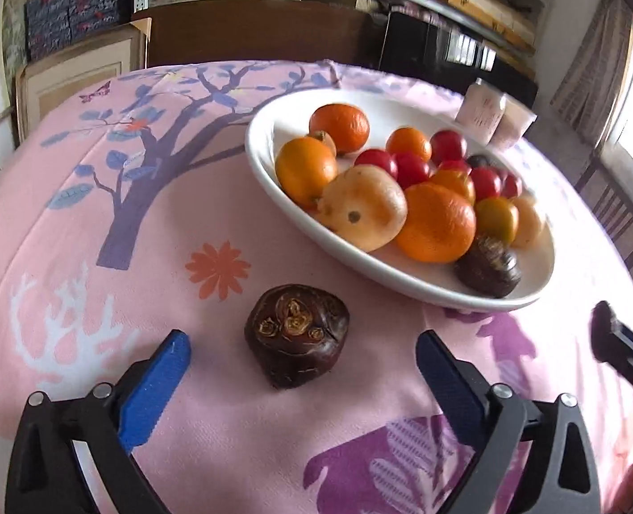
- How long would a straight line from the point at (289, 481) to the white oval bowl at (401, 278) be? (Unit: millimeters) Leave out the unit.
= 93
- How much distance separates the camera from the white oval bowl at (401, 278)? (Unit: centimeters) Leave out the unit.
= 10.3
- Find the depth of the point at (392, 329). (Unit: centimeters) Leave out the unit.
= 13.0
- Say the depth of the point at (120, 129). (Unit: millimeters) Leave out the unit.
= 202
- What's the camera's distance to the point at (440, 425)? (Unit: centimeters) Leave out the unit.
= 10.3
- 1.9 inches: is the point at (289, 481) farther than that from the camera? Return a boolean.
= true
